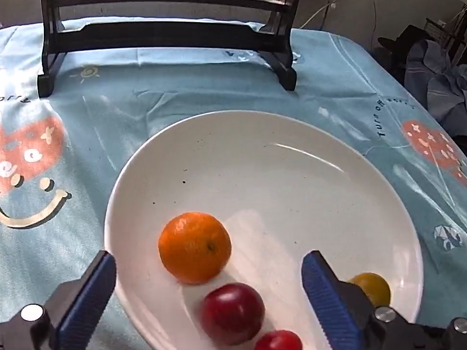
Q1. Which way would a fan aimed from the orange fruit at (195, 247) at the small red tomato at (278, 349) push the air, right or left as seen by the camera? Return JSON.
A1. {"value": "right"}

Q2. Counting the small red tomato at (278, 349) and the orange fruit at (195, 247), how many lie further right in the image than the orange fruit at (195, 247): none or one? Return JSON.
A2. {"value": "one"}

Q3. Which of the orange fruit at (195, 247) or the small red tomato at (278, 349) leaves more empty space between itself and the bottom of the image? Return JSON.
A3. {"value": "the orange fruit"}

